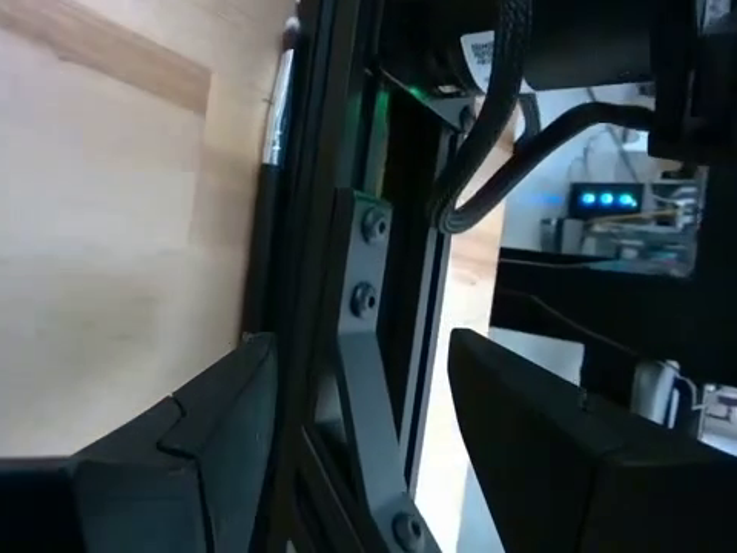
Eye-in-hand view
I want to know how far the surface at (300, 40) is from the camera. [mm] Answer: 135mm
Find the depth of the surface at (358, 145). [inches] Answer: 5.5in
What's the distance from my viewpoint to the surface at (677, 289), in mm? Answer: 443mm
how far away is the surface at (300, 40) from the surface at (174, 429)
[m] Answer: 0.112m
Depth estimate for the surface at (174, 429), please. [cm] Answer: 6.3cm
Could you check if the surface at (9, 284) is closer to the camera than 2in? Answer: no
